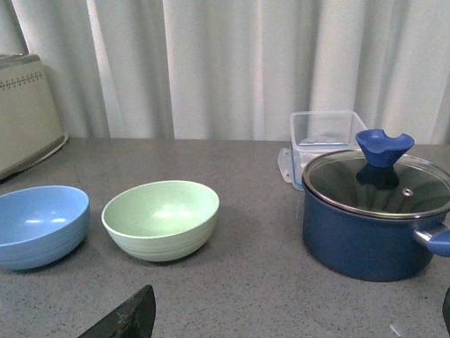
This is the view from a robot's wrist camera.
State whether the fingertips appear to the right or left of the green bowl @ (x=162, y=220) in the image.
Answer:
right
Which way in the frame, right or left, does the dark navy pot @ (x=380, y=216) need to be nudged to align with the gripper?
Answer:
left
